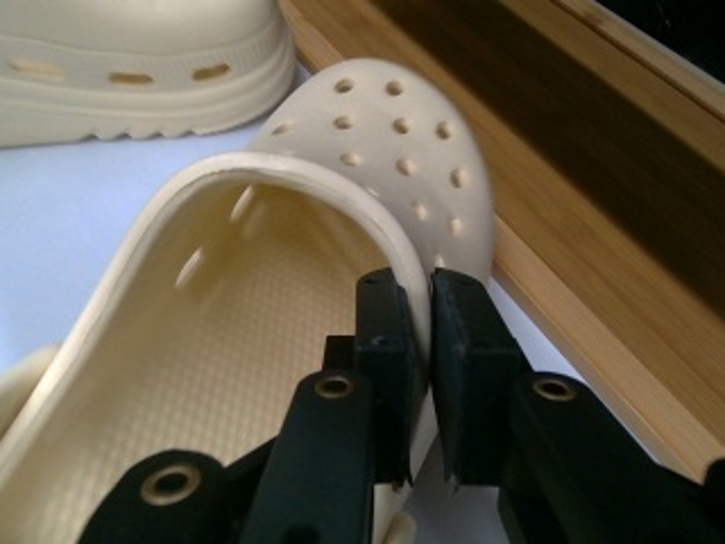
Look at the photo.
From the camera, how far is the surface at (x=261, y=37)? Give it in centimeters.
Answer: 23.5 centimeters, roughly.
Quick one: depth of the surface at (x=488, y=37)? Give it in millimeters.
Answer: Depth: 329 millimeters.
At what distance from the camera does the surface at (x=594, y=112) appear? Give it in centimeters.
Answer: It's about 29.6 centimeters away.
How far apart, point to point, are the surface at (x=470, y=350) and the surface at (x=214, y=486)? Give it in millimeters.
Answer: Somewhere around 41 millimeters.
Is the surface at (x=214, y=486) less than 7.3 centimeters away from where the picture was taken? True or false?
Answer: true
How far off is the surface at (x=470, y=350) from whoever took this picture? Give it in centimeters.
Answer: The depth is 7.5 centimeters.
